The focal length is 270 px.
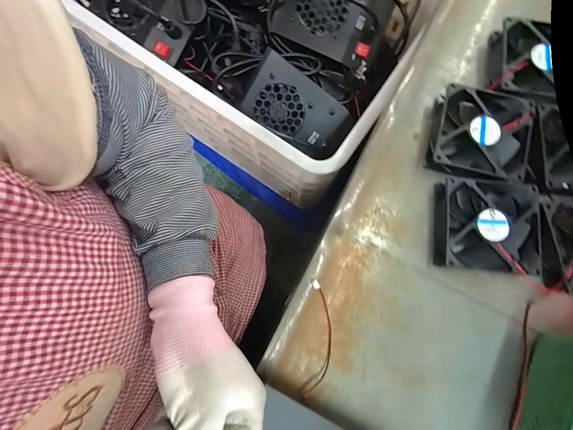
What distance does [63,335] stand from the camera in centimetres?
16.0

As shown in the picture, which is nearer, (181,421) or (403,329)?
(181,421)

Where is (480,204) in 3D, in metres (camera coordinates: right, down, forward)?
(0.209, -0.012, 0.295)

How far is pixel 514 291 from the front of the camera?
11.22 inches

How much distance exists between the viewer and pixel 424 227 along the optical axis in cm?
29.9

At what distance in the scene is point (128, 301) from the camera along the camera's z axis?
0.199 m

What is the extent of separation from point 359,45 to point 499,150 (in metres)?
0.340

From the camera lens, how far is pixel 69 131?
15.2cm

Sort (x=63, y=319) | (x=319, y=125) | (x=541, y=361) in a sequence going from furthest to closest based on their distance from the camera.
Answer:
(x=319, y=125)
(x=541, y=361)
(x=63, y=319)

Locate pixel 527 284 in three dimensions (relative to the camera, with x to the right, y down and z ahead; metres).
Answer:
(0.251, 0.072, 0.285)

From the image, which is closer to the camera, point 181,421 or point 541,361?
point 181,421

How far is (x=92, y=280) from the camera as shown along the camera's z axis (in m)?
0.168

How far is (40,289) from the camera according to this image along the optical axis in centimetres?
14.4

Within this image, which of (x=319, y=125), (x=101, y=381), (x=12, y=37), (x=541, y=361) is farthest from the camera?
(x=319, y=125)

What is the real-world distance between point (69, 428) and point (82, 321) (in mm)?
84

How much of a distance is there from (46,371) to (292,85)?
1.530ft

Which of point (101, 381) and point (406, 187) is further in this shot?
point (406, 187)

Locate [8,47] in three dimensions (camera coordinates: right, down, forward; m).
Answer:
(-0.129, -0.078, 0.128)

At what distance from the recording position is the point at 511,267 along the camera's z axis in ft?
0.883

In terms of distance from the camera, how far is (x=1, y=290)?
128 mm

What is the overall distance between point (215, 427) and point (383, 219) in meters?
0.234

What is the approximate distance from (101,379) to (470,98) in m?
0.429

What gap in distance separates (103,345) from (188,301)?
0.196ft
